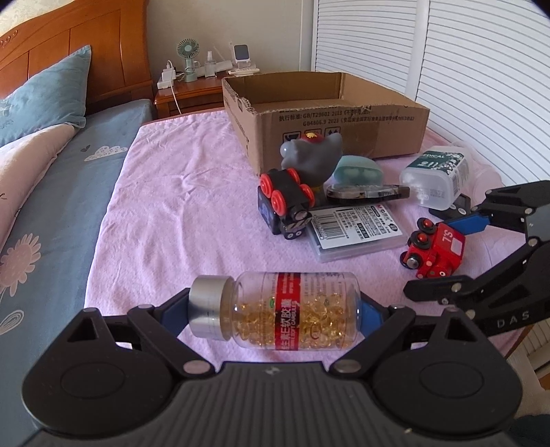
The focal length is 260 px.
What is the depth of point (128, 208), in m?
0.243
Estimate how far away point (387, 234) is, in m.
0.202
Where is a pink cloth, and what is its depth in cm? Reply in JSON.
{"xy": [182, 216], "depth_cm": 23.3}
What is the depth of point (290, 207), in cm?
18.0
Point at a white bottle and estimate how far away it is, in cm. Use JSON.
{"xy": [436, 177], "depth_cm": 20.1}
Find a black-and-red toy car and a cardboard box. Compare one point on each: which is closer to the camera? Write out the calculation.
Black-and-red toy car: at (285, 202), depth ≈ 17.8 cm
Cardboard box: at (356, 109), depth ≈ 24.4 cm
Comparison: 17.8 < 24.4
Closer to the camera: black-and-red toy car
